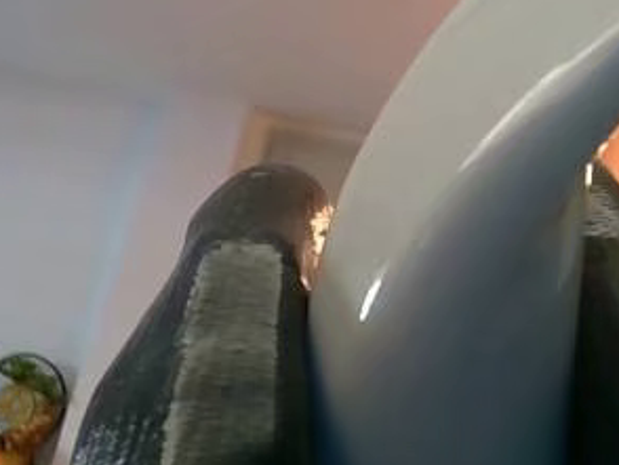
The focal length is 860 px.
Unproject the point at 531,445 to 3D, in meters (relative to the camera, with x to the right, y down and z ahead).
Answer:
(0.016, 0.015, 0.061)

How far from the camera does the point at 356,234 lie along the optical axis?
0.064m

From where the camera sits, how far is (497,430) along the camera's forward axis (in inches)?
2.34

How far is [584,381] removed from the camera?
6.3 centimetres

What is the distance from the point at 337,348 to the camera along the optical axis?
64 mm

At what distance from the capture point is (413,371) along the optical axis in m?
0.059

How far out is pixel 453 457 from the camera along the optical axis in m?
0.060

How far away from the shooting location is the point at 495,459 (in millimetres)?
60

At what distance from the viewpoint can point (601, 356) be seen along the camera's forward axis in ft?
0.205

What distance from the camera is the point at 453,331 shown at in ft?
0.190

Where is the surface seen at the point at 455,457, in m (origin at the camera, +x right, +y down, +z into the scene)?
(0.010, 0.015, 0.060)
